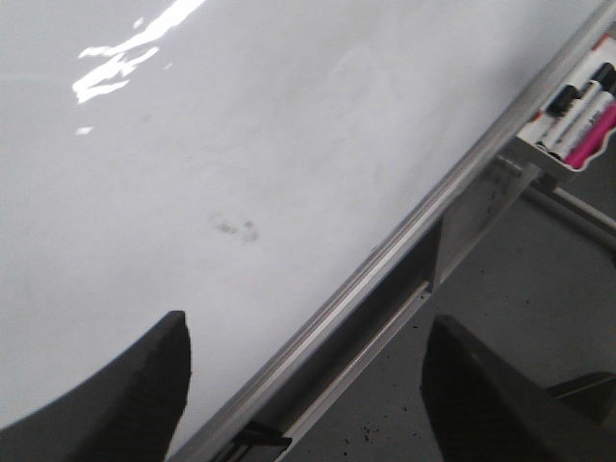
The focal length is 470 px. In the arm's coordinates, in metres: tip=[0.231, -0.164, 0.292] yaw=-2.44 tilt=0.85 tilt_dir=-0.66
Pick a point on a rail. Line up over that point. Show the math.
Rail: at (404, 242)
Where the gripper would land: (401, 444)
Error right in the picture ≈ 0.027 m
Error up in the picture ≈ 0.104 m
Picture right, in the arm's axes = (cos(yaw), sin(yaw)) = (cos(-2.44), sin(-2.44)) = (-0.764, -0.645)
Picture up, in the arm's axes = (-sin(yaw), cos(yaw)) = (0.645, -0.764)
Move = error right · picture right + error up · picture up = 0.027 · (-0.764, -0.645) + 0.104 · (0.645, -0.764) = (0.046, -0.097) m
Target = tip + move = (0.231, -0.164) + (0.046, -0.097) = (0.277, -0.261) m
Distance to move = √(0.046² + (-0.097)²) = 0.107 m
Lined up before the move (within 0.02 m)? 0.107 ≥ 0.02, so no
